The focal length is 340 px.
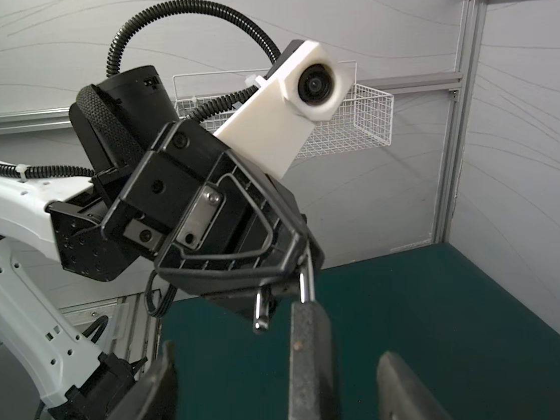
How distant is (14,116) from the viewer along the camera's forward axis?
1.850 feet

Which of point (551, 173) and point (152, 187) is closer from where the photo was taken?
point (152, 187)

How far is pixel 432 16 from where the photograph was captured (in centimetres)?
68.4

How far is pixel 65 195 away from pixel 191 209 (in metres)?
0.185

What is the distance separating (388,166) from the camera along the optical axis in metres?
0.809

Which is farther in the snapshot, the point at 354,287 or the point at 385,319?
the point at 354,287

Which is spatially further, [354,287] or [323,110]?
[354,287]

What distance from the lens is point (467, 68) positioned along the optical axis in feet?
2.381

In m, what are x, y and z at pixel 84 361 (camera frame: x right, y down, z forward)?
(-0.235, 0.169, 0.423)

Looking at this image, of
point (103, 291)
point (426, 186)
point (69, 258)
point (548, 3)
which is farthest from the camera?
point (426, 186)

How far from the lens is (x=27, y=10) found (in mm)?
517

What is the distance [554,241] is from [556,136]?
18.2 centimetres

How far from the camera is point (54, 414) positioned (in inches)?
16.09

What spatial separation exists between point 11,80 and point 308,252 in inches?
26.50

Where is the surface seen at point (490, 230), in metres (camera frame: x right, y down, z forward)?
(0.476, 0.040, 0.774)

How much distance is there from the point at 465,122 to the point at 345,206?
33.0 cm

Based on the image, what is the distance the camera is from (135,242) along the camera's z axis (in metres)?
0.175

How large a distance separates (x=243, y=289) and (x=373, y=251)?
32.00 inches

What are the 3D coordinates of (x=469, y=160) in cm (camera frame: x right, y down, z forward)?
(44.8, -11.2, 79.9)

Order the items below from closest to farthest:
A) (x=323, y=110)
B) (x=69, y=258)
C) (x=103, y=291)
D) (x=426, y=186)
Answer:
(x=323, y=110), (x=69, y=258), (x=103, y=291), (x=426, y=186)

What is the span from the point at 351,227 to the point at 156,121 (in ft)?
2.249

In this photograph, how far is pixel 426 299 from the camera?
73.3 centimetres

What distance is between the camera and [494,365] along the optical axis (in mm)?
597
